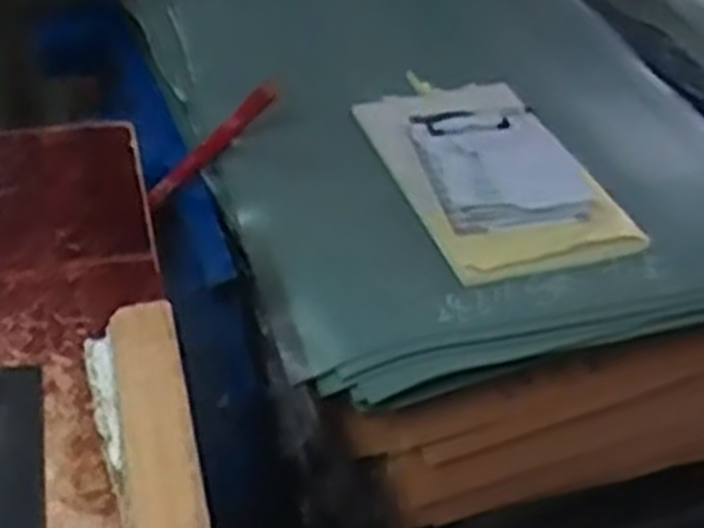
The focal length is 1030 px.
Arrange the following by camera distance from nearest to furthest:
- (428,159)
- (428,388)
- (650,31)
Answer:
(428,388) → (428,159) → (650,31)

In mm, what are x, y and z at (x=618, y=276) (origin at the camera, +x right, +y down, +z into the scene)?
(267, 13, 1015)

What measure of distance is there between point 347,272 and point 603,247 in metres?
0.265

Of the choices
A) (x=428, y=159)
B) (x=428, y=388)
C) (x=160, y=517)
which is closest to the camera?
(x=160, y=517)

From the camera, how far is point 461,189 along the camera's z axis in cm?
109.5

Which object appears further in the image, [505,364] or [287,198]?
[287,198]

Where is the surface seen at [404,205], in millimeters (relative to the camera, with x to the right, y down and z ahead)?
(57, -63, 1111)

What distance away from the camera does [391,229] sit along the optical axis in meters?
1.079

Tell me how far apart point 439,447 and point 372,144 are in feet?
1.328

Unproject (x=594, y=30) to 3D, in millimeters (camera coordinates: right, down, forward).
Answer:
(368, -355, 1553)

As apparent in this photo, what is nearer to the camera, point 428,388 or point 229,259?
point 428,388

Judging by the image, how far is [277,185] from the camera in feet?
3.917

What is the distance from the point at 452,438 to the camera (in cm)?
97.3

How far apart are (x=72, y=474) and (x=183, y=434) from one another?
0.058 m

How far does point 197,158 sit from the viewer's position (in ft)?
4.166

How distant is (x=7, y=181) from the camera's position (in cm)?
70.0

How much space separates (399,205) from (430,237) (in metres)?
0.067

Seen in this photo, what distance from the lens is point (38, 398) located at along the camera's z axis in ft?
1.808

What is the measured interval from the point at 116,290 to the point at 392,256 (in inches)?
18.63

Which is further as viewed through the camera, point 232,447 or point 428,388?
point 232,447

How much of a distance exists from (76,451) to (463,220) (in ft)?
2.063

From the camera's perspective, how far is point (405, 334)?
3.277 ft

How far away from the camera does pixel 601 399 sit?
101.6 cm
